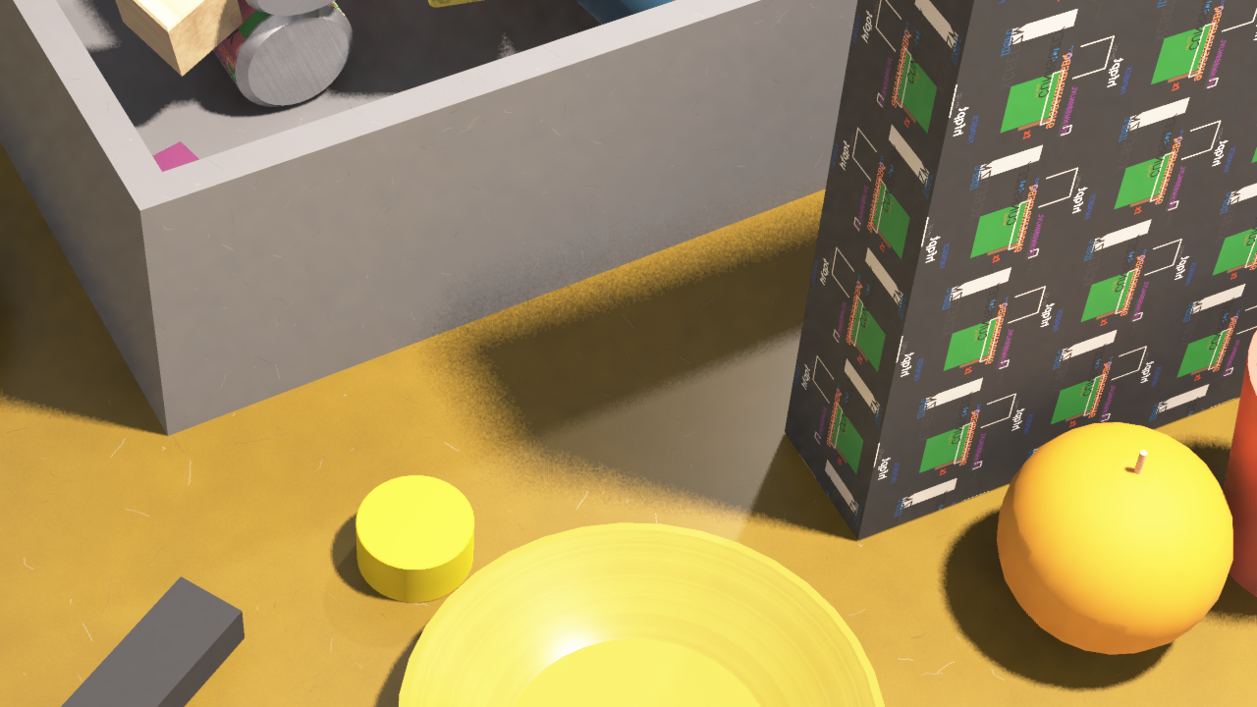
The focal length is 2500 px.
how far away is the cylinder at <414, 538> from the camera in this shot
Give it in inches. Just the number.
34.7
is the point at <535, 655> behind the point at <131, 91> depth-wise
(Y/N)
N
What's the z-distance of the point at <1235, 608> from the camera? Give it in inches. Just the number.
35.8
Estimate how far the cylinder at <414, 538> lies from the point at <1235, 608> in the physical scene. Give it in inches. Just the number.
11.7
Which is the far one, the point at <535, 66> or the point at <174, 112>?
point at <174, 112>
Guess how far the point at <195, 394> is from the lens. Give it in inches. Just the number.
36.3
